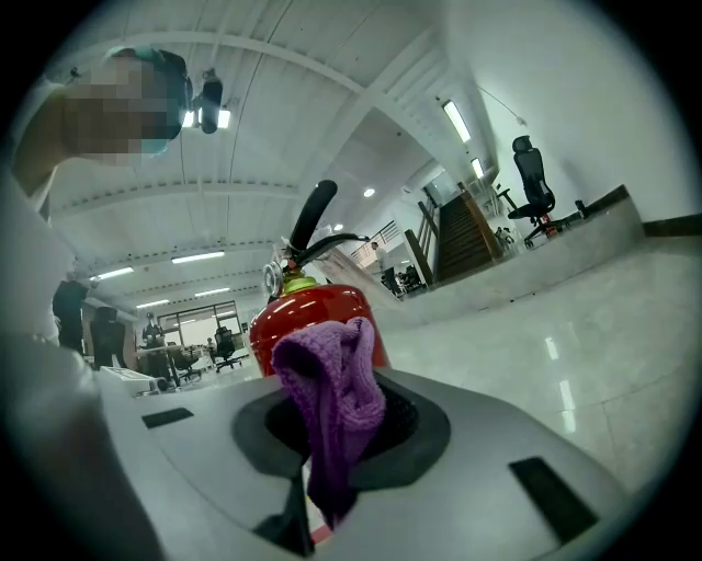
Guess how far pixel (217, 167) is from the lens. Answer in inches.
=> Around 68 in.
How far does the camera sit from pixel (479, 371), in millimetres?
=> Pixel (479, 371) sits about 468 mm away.
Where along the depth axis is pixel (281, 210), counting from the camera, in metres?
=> Roughly 3.24 m.
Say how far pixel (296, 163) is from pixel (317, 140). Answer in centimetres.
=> Best guess: 51 cm.
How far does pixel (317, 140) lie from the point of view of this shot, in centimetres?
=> Close to 202 cm.
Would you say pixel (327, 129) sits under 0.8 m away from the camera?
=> No.
